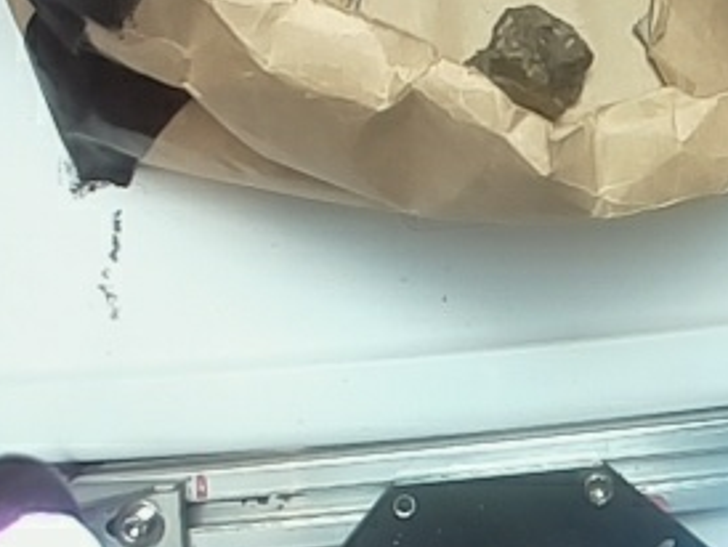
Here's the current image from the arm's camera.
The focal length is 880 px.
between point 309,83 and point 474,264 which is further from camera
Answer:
Point 474,264
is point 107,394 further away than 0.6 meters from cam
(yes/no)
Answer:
No
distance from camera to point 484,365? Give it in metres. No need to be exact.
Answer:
0.28 meters
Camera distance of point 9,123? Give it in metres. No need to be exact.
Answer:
0.29 meters
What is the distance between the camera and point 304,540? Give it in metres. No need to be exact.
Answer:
0.29 meters
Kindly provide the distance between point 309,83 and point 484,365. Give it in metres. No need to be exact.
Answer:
0.13 meters
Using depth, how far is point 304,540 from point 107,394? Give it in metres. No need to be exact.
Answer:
0.08 meters
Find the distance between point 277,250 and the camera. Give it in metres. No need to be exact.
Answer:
0.28 meters
